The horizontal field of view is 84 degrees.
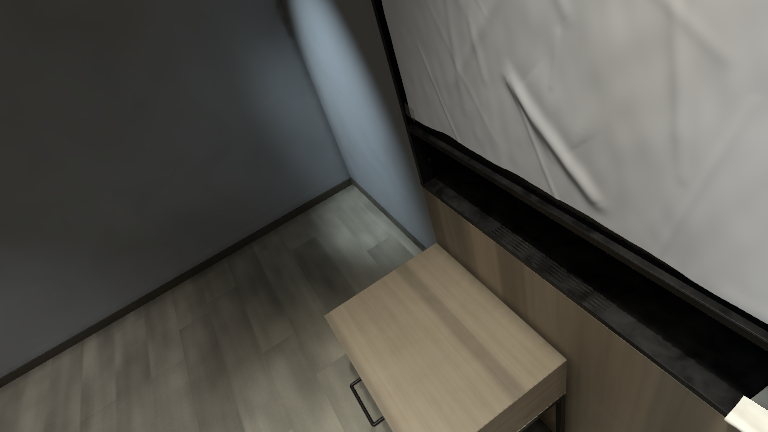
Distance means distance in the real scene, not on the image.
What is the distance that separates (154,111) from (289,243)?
95.2 cm

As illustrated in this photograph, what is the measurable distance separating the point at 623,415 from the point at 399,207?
1.348 meters

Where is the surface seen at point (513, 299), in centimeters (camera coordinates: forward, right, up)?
(108.0, 33.0, -21.3)

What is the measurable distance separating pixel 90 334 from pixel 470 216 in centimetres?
230.0

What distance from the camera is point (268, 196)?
245.8 cm

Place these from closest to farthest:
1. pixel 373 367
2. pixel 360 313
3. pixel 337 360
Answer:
pixel 373 367
pixel 360 313
pixel 337 360

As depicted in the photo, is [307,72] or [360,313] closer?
[360,313]

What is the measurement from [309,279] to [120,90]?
121.0 cm

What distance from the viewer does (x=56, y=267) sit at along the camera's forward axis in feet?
6.801

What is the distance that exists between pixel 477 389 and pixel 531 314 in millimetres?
221

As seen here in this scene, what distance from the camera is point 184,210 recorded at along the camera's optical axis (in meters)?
2.252

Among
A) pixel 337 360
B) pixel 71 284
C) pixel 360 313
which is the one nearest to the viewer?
pixel 360 313

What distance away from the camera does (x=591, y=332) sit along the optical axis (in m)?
0.832

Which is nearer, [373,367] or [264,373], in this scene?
[373,367]

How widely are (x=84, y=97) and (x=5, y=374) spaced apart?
5.069 feet

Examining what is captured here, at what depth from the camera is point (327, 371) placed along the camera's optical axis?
176.3 cm

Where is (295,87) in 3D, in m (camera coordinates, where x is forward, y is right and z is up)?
(2.231, -0.465, 0.676)

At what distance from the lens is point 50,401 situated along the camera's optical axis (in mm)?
2051

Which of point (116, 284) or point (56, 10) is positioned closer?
point (56, 10)

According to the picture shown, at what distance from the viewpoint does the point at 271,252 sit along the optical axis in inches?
95.39

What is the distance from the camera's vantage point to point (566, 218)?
2.344 ft

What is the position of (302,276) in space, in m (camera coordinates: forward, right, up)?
(2.213, -0.425, -0.315)

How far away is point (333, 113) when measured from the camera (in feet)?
7.314
